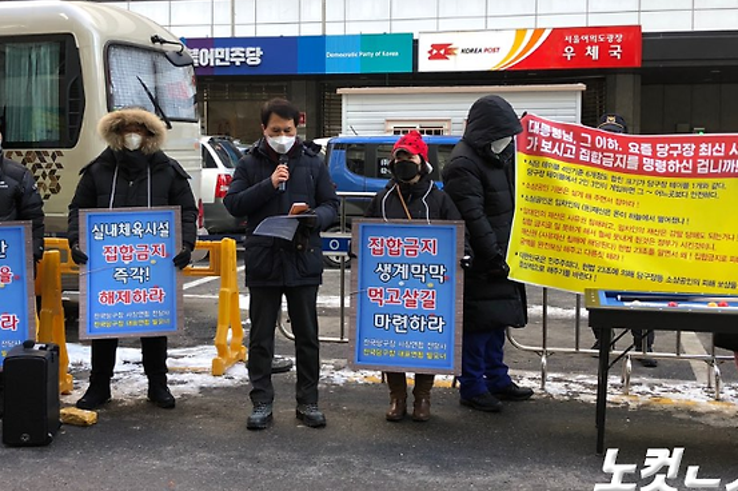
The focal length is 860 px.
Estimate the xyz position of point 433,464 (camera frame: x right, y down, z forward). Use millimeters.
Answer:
(362, 1242, 4864)

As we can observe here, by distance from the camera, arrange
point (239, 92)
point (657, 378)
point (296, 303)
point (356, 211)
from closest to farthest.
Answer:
1. point (296, 303)
2. point (657, 378)
3. point (356, 211)
4. point (239, 92)

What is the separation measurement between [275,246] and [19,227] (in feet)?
5.64

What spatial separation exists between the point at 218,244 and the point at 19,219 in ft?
5.96

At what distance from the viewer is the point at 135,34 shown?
9.42 metres

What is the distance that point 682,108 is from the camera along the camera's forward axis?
2864 cm

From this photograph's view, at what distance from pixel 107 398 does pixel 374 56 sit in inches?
808

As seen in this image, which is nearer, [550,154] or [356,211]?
[550,154]

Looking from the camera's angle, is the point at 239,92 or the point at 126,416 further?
the point at 239,92

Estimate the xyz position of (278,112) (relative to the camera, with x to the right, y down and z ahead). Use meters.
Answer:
(-0.56, -0.82, 5.34)

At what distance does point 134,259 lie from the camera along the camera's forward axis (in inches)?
229

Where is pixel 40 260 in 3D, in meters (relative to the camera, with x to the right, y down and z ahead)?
(-2.33, 0.11, 6.08)

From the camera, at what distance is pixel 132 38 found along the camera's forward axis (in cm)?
937

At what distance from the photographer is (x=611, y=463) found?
191 inches

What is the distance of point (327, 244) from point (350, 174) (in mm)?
7059

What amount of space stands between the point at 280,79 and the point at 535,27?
8.07 metres

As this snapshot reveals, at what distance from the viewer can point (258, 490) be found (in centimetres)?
446

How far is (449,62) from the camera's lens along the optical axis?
24687 mm

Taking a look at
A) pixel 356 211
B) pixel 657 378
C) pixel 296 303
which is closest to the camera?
pixel 296 303

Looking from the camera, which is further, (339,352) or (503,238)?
(339,352)

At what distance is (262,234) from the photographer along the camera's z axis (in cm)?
518

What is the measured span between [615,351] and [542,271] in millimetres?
2634

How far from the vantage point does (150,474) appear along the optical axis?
468 cm
